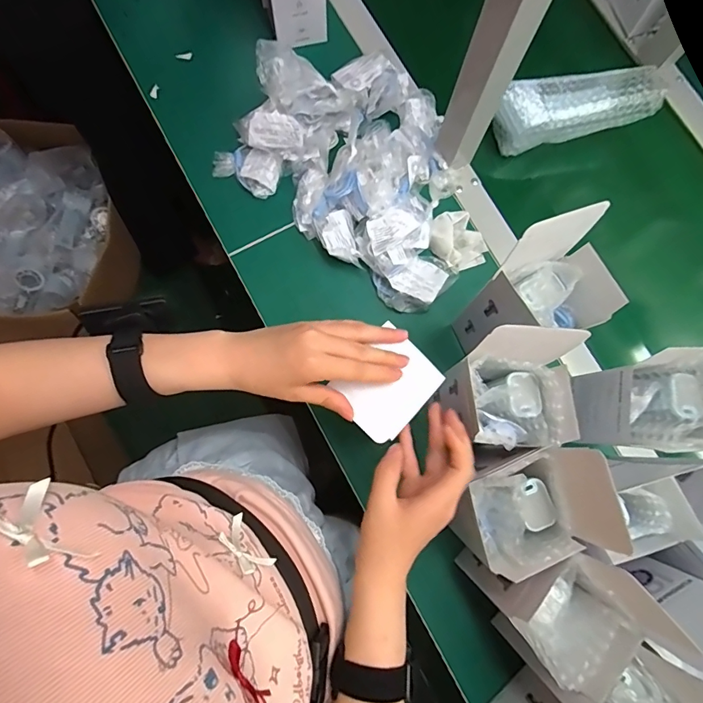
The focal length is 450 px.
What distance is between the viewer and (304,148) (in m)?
0.56

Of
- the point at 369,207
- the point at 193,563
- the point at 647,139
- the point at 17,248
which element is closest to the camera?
the point at 193,563

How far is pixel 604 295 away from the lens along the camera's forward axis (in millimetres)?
379

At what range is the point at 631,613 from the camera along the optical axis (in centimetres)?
31.7

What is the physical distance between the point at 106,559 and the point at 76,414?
0.19 metres

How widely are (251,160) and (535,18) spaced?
1.139 ft

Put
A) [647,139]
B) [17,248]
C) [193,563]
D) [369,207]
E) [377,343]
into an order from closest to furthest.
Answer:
[193,563]
[377,343]
[369,207]
[647,139]
[17,248]

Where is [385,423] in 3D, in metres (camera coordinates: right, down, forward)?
(0.028, 0.060, 0.371)

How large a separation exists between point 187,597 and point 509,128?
23.49 inches

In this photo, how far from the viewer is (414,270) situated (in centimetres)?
54.7

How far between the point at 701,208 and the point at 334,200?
2.056 feet

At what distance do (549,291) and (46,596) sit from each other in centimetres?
39.3

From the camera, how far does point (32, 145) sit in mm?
1038

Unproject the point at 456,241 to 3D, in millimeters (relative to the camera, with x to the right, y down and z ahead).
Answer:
(134, -141, 570)

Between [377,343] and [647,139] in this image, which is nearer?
[377,343]

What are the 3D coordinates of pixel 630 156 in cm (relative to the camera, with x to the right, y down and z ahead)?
(47.1, -32.9, 75.1)

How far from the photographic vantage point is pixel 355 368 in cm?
34.8

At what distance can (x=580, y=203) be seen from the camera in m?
0.82

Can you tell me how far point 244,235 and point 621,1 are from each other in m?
0.62

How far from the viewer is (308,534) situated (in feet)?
1.24

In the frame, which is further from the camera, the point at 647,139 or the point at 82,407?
the point at 647,139

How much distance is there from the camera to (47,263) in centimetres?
101.5

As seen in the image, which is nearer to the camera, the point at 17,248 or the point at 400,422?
the point at 400,422
